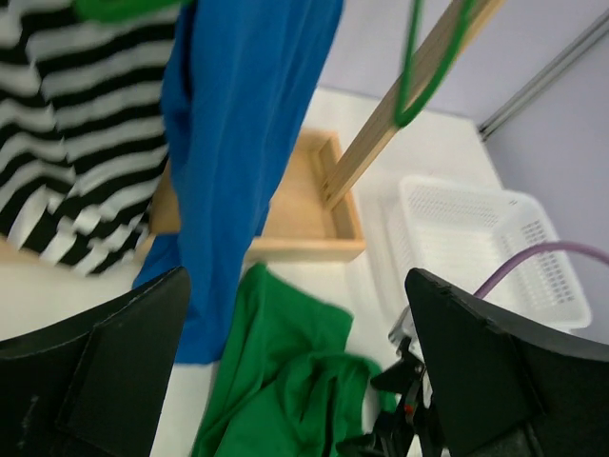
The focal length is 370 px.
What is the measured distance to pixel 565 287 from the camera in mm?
665

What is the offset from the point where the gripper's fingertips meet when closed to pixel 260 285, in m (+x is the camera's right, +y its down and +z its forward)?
(-0.060, 0.053, 0.357)

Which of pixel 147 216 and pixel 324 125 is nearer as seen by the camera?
pixel 147 216

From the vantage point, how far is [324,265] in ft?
1.954

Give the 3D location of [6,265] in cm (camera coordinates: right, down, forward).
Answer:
(-35.0, 3.9, 42.9)

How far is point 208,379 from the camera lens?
0.454 meters

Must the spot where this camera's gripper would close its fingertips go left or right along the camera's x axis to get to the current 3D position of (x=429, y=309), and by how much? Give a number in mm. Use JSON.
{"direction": "right", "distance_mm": 44}

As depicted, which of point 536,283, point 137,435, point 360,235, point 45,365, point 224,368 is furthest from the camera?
point 536,283

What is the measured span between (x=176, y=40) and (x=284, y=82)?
0.173 metres

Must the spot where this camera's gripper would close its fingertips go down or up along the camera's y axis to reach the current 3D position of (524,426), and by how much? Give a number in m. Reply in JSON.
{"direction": "down", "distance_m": 0.019}

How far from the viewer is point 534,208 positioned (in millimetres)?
729

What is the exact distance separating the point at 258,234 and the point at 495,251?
1.689 ft

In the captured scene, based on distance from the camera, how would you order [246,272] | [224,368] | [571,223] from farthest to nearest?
1. [571,223]
2. [246,272]
3. [224,368]

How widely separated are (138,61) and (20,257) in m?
0.266

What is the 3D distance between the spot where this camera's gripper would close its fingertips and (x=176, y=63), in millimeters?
202

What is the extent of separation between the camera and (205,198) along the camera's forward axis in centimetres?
33.1

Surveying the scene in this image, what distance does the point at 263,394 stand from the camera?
0.431 meters

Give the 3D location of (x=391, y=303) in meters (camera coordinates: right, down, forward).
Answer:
(0.141, 0.117, 0.610)

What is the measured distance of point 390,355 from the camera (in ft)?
1.849

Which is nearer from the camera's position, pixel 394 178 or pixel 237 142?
pixel 237 142

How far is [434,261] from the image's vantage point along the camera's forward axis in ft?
2.266

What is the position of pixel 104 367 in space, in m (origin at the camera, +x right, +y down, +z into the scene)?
(-0.047, 0.031, 0.085)

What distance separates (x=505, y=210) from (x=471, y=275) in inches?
6.09

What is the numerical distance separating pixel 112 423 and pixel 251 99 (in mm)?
274

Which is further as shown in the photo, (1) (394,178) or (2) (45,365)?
(1) (394,178)

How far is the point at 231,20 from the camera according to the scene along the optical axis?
0.735ft

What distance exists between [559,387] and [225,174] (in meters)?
0.320
